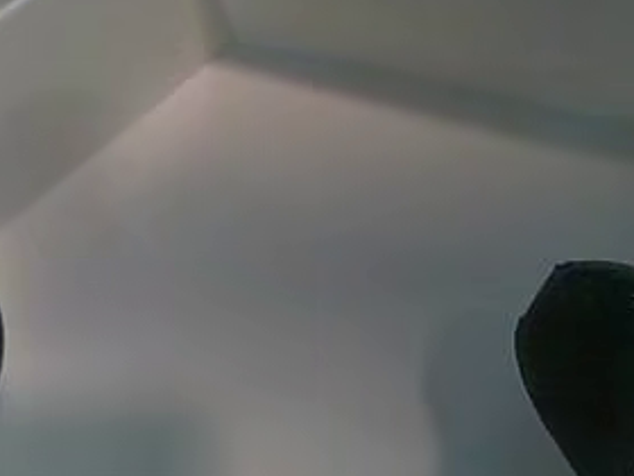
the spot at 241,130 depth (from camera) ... 0.134 metres
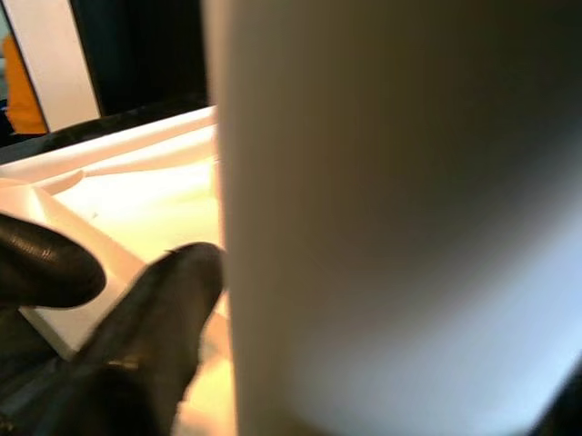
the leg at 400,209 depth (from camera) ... 0.045 metres
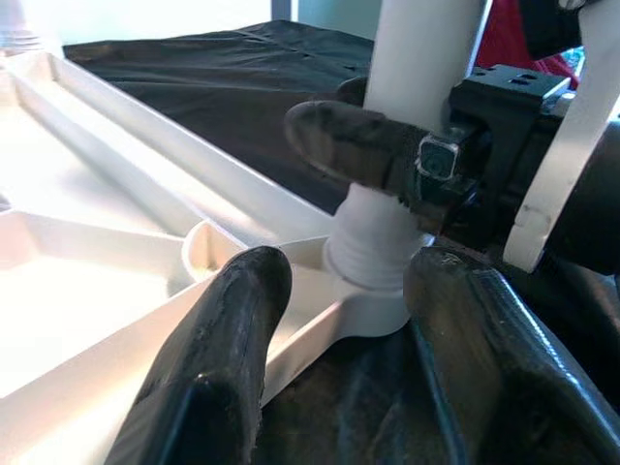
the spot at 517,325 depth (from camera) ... 0.062 metres
